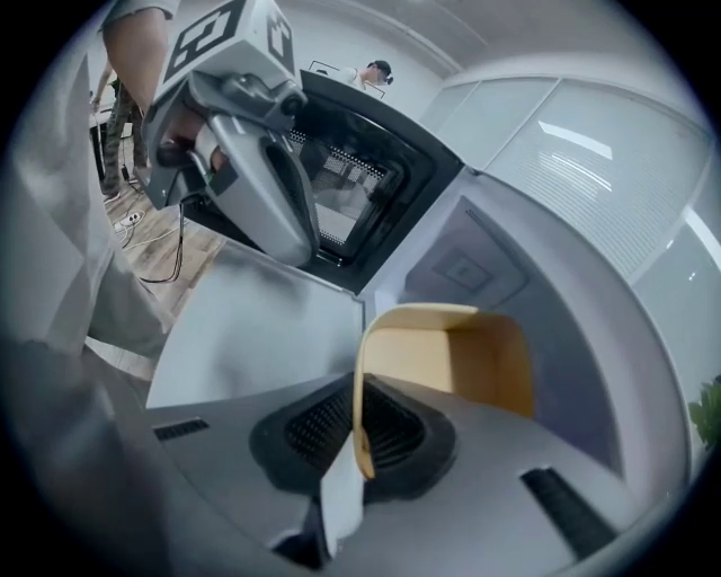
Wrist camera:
Q1. Estimate the distance that separates the container at pixel (462, 360) and the surface at (266, 214). Answer in cm. Roughly is fine.
A1. 19 cm

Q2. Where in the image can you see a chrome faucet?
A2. Not in the image

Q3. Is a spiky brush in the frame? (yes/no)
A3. No

